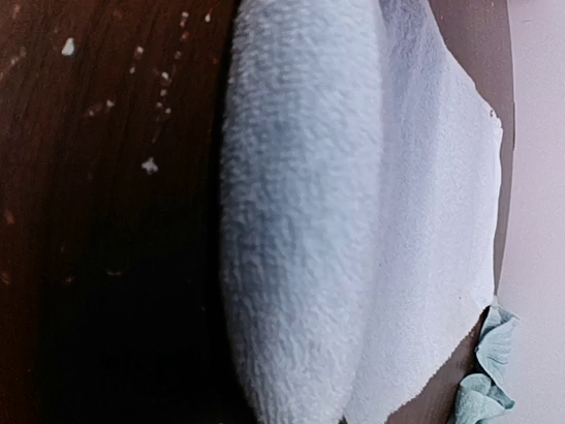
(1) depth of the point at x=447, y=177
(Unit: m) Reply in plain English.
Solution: Measured from the camera, the point at x=447, y=177 is 0.165 m away.
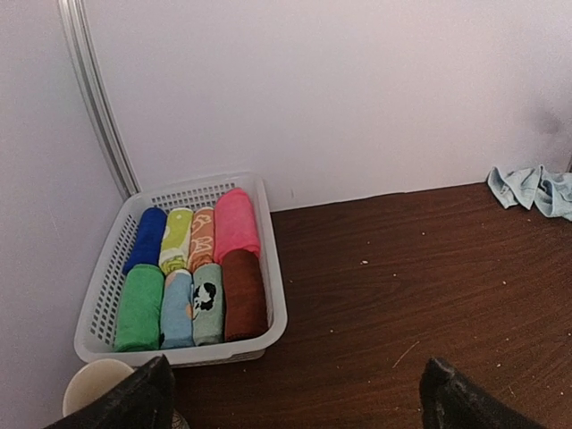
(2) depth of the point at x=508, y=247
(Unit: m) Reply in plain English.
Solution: Measured from the camera, the point at x=508, y=247 is 0.478 m away.
